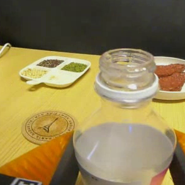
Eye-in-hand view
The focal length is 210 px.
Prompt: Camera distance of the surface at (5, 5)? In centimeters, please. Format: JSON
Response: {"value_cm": 66.3}

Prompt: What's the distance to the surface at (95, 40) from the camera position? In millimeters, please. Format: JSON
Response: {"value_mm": 652}

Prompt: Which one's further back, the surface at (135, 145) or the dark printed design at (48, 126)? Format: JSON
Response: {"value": "dark printed design at (48, 126)"}

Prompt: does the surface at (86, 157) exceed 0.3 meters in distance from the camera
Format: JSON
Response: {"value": false}

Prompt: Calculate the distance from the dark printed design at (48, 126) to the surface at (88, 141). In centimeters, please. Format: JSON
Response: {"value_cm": 19.7}

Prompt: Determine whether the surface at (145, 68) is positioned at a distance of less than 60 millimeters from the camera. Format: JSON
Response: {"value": false}

